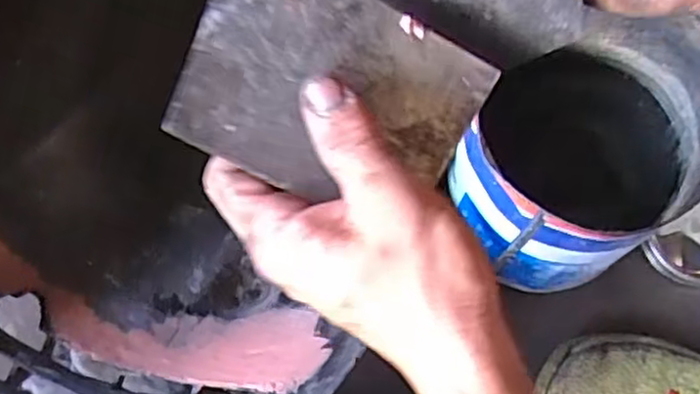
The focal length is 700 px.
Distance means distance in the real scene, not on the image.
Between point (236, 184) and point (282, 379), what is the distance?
17.0cm

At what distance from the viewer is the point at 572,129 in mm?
585

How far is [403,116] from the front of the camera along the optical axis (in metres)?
0.284

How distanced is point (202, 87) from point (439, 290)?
0.113m

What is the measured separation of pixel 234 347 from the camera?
442 millimetres

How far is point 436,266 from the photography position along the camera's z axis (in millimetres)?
241

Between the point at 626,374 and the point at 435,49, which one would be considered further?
the point at 626,374

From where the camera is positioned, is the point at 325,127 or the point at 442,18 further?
the point at 442,18

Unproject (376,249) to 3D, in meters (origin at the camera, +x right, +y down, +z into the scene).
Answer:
(0.009, 0.018, 0.241)

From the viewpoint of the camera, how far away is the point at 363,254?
243 millimetres

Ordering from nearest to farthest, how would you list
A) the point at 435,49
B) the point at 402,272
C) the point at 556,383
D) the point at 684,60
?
the point at 402,272, the point at 435,49, the point at 684,60, the point at 556,383

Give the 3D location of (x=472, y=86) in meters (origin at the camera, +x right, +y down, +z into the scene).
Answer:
(0.052, -0.047, 0.295)

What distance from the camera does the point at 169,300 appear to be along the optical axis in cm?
49.8

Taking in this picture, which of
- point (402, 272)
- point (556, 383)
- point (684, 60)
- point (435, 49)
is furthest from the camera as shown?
point (556, 383)

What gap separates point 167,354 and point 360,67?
26.3 cm

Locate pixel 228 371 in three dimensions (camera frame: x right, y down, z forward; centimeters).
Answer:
(-7.2, 10.3, 42.4)

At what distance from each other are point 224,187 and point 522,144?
0.393 meters

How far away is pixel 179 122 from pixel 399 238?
9.0 centimetres

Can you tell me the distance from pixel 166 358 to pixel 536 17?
305mm

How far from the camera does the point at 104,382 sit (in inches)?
17.34

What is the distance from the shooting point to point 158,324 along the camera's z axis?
18.98 inches

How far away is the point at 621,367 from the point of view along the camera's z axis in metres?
0.514

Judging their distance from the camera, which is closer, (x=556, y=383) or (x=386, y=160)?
(x=386, y=160)
